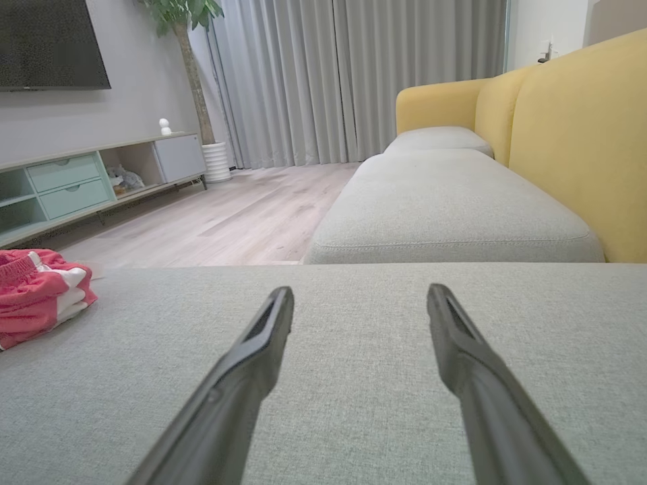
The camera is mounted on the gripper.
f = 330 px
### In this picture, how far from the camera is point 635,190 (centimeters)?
It's about 49.1 cm away.

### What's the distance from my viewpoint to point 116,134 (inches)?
That's 108.9 in.

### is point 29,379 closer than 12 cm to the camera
Nope.

